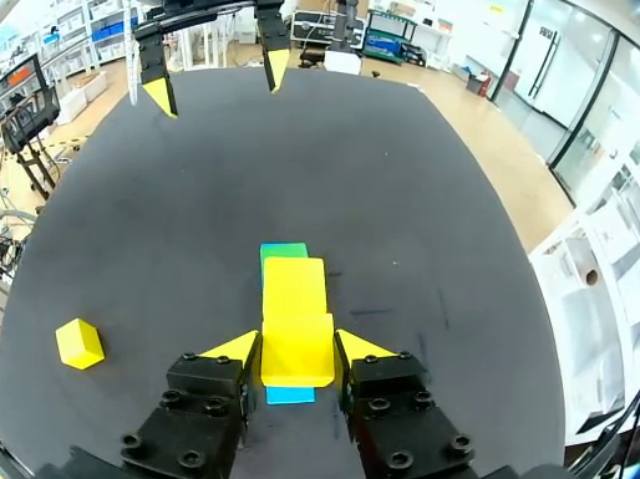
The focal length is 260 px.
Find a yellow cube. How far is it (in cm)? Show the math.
Location: (294, 284)
Edge pixels: (264, 287), (323, 284)
Span in the image = sqrt((323 - 264)^2 + (287 - 284)^2) = 59 px
Real span: about 2.9 cm
Distance from the camera = focal length * real span / span in the image = 260 * 2.9 / 59 = 12.8 cm
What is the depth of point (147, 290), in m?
0.199
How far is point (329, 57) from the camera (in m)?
1.970
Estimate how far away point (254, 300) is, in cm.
20.7
